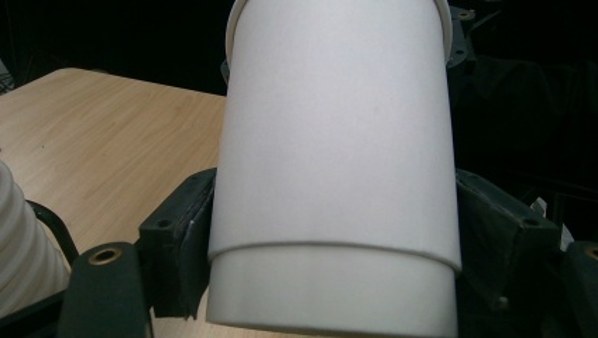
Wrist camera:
1. Work out how far the spot at column 50, row 185 is from the camera's viewpoint.
1. 0.188 m
2. 0.106 m
3. 0.332 m
4. 0.060 m
3. 0.332 m
2. Work out how far the cup located at column 337, row 141 is from the camera's viewpoint.
1. 0.027 m
2. 0.059 m
3. 0.088 m
4. 0.040 m
2. 0.059 m
3. Work out how far the spot at column 61, row 58 is from the camera's viewpoint.
1. 0.850 m
2. 0.571 m
3. 1.884 m
4. 1.266 m
4. 1.266 m
4. Work out how far the spot at column 483, row 202 is from the camera's viewpoint.
1. 0.072 m
2. 0.125 m
3. 0.216 m
4. 0.374 m
1. 0.072 m
5. Work out how far the spot at column 398, row 137 is from the camera's viewpoint.
1. 0.179 m
2. 0.061 m
3. 0.104 m
4. 0.308 m
2. 0.061 m
6. Work out how far the spot at column 181, row 259 is from the camera's viewpoint.
1. 0.067 m
2. 0.103 m
1. 0.067 m
7. Depth check: which is nearer the camera, the spot at column 50, row 259 or the spot at column 519, row 279?
1. the spot at column 519, row 279
2. the spot at column 50, row 259
1. the spot at column 519, row 279
